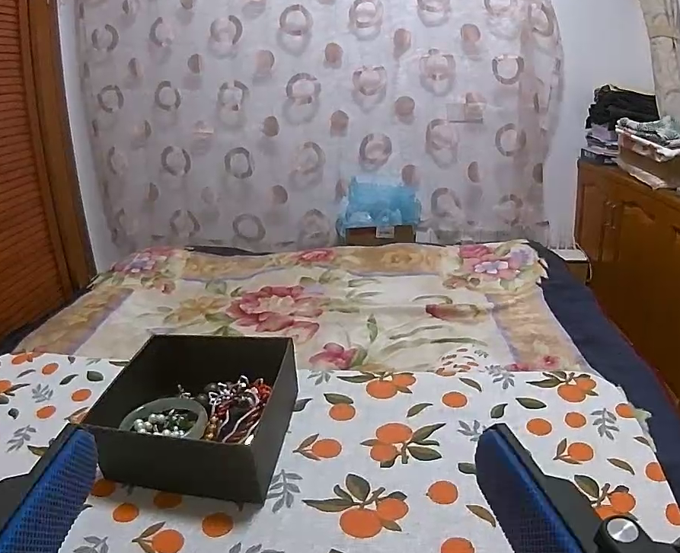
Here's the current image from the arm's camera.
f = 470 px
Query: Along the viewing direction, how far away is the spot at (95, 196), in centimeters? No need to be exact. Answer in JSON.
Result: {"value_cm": 220}
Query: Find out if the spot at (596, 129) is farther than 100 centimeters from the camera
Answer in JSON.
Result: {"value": true}
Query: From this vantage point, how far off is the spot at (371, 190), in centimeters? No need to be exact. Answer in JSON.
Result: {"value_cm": 214}
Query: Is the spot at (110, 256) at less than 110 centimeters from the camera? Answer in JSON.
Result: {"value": false}
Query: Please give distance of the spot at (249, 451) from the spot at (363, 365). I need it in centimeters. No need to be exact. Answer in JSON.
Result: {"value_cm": 68}
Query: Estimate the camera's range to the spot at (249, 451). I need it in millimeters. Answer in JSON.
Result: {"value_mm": 259}
